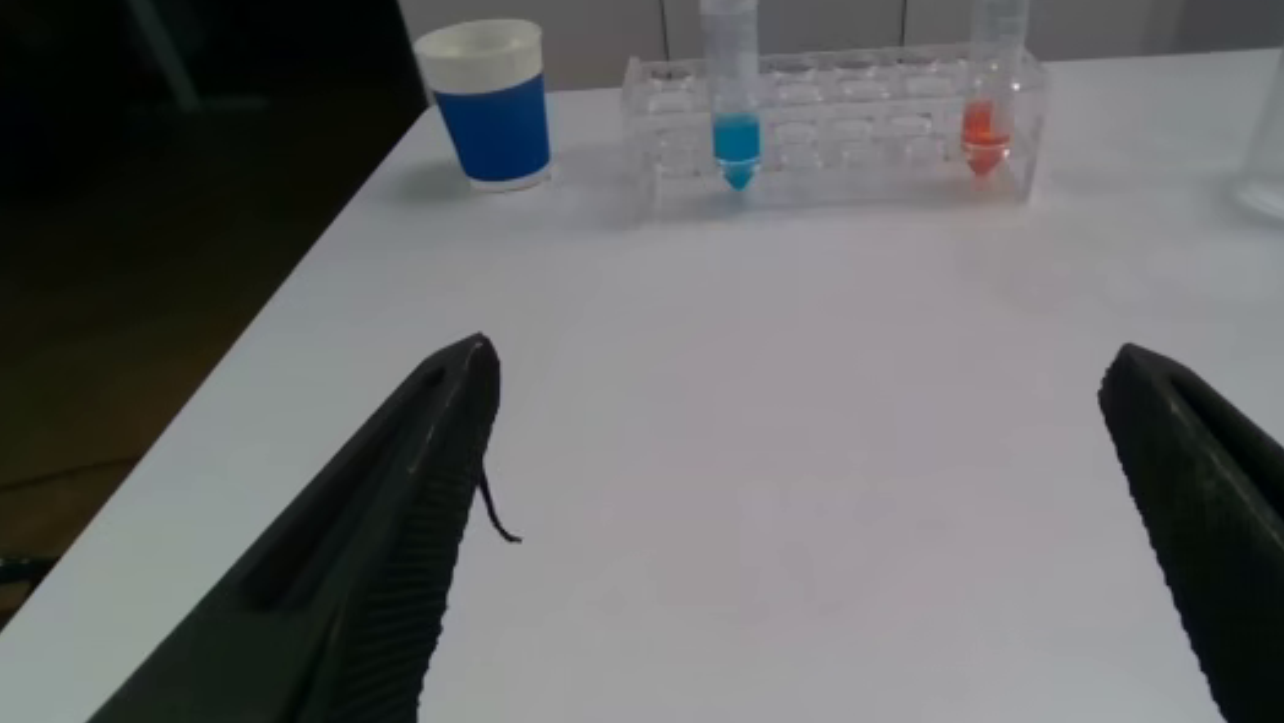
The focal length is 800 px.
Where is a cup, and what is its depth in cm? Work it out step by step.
Pixel: (481, 57)
Opposite edges: (476, 23), (489, 189)
Size in the image = √((489 - 476)² + (189 - 23)²) = 167 px
True size ≈ 10.4 cm
Depth = focal length · true size / size in the image = 800 · 10.4 / 167 = 49.8 cm
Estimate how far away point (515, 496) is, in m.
0.311
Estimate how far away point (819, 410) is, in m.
0.339
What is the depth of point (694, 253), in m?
0.445
